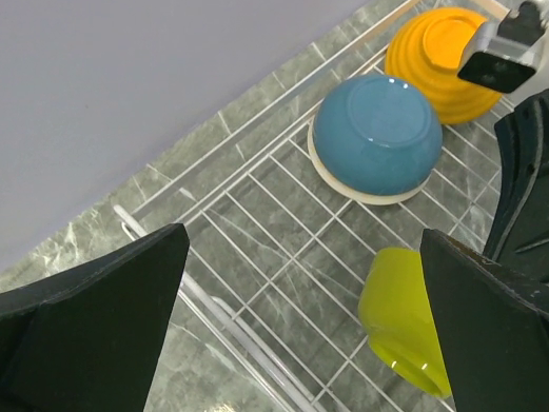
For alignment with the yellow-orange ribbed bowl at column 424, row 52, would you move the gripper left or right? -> Right.
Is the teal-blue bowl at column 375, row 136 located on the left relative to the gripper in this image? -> Nope.
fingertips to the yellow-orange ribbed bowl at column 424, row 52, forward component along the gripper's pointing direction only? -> About 25.9 centimeters.
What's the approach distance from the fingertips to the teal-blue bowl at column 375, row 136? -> About 16.0 centimeters.
